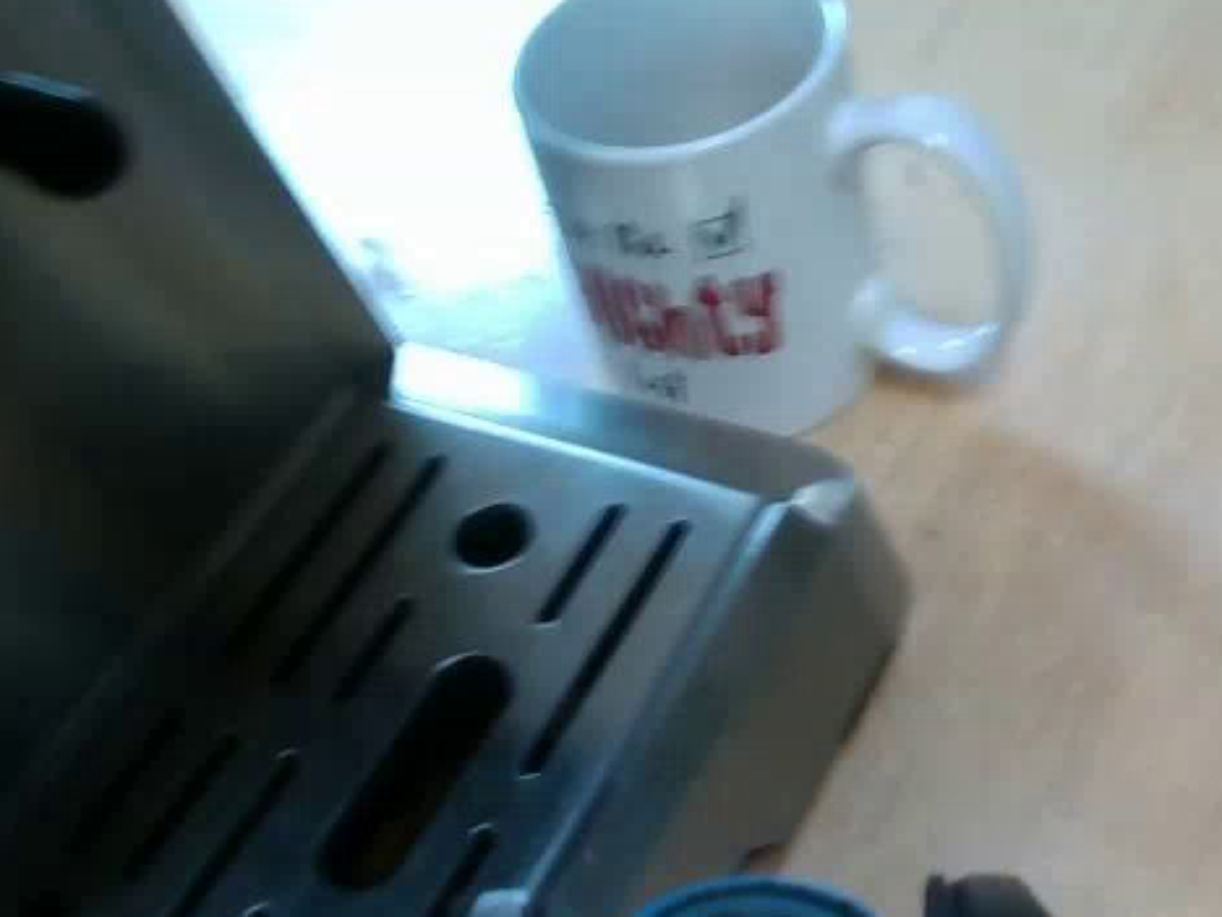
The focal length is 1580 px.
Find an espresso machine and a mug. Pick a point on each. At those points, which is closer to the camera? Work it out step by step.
Espresso machine: at (340, 704), depth ≈ 32.0 cm
Mug: at (672, 71), depth ≈ 40.7 cm
Comparison: 32.0 < 40.7
Closer to the camera: espresso machine
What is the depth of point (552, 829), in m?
0.291
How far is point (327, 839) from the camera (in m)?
0.301
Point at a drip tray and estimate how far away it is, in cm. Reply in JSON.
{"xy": [544, 641], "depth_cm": 31.9}
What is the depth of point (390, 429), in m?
0.365
